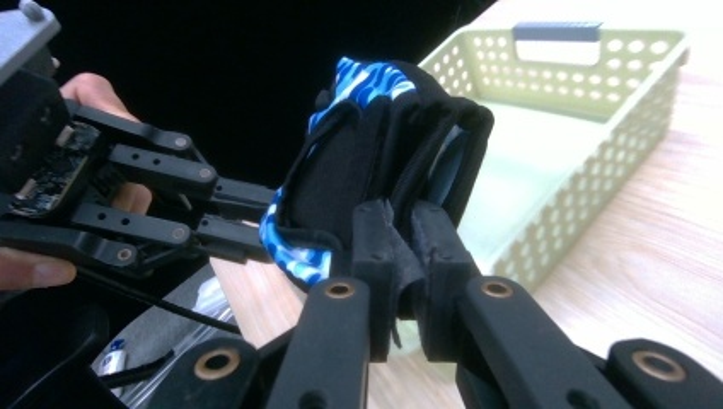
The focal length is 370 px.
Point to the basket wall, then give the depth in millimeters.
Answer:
[589,186], 245 millimeters

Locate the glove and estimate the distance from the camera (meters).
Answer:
(375,171), 0.095 meters

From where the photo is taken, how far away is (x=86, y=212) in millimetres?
160

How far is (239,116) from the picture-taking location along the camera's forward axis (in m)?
0.88

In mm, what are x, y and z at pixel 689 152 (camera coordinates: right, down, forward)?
(246, -39, 275)

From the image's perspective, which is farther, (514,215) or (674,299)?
(514,215)

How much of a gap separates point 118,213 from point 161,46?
0.70m

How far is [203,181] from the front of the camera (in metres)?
0.19

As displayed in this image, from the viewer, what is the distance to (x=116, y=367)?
1493mm

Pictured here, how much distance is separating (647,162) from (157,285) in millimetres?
1532

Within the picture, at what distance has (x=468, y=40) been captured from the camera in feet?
1.29

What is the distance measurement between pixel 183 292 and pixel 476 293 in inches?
67.55

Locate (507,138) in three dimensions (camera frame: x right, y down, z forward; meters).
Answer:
(0.146, -0.065, 0.369)

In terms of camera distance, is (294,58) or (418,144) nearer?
(418,144)

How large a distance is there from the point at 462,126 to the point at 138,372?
1.49 m

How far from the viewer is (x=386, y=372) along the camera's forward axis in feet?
0.90

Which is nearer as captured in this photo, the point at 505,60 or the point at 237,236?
the point at 237,236

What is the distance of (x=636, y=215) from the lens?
10.33 inches

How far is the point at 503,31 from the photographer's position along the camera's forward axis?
0.35 metres
